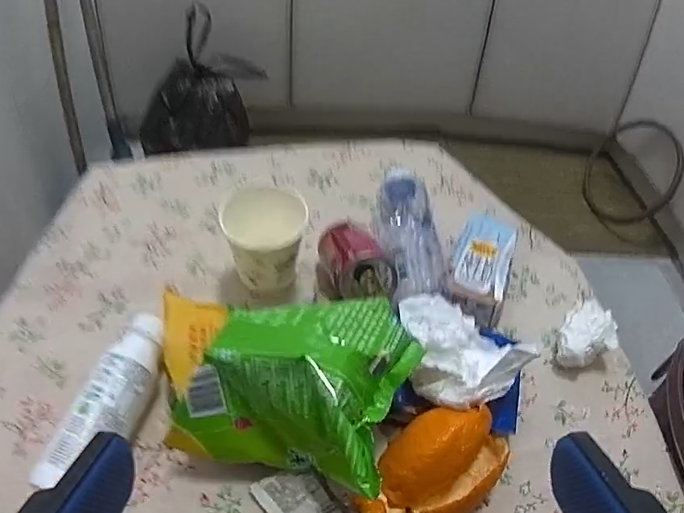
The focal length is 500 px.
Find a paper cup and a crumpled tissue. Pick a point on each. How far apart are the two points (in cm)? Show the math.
Paper cup: pixel (265, 235), depth ≈ 40.3 cm
Crumpled tissue: pixel (585, 338), depth ≈ 38.9 cm
Gap in the image plane ≈ 28.5 cm
Depth gap = 40.3 - 38.9 = 1.4 cm
Total distance = sqrt(gap in the image plane^2 + depth gap^2) = sqrt(28.5^2 + 1.4^2) = 28.5 cm
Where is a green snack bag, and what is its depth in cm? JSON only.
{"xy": [298, 388], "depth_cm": 27.6}
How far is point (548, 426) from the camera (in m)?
0.371
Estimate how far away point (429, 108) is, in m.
1.032
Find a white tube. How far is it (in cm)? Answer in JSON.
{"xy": [100, 404], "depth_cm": 31.1}
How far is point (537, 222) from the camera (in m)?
0.939
